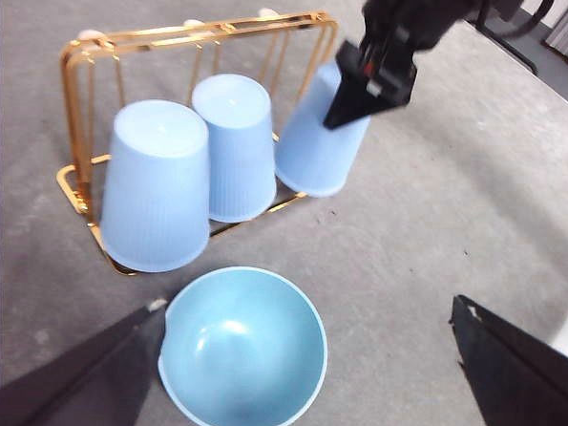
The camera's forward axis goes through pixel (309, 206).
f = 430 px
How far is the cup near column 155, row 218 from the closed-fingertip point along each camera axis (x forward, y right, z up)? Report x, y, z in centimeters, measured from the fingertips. (17.3, -10.6, 2.2)
